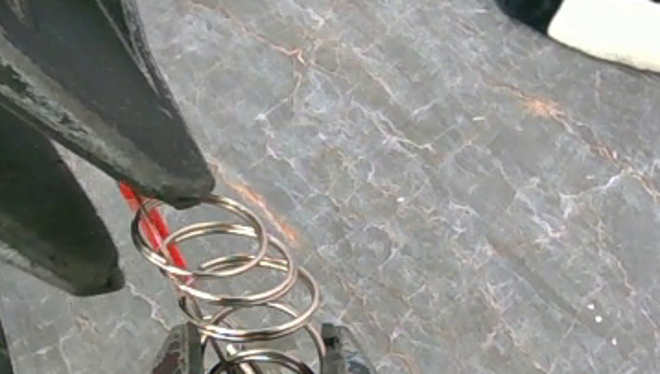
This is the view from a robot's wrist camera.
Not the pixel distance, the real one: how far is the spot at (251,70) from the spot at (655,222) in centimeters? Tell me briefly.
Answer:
That's roughly 25.0 cm.
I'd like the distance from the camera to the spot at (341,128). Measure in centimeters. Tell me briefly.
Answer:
Close to 47.9 cm.
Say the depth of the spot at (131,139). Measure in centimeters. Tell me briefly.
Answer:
I'd estimate 12.0 cm.
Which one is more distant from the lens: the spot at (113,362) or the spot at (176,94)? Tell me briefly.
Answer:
The farther one is the spot at (176,94).
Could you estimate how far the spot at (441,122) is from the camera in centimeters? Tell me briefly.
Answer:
Roughly 47.9 cm.
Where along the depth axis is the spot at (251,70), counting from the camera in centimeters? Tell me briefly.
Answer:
About 50.3 cm from the camera.
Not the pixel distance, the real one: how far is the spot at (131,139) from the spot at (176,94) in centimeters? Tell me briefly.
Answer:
My estimate is 38.4 cm.
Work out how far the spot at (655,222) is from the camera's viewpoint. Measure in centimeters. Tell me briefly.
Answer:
That's 44.1 cm.
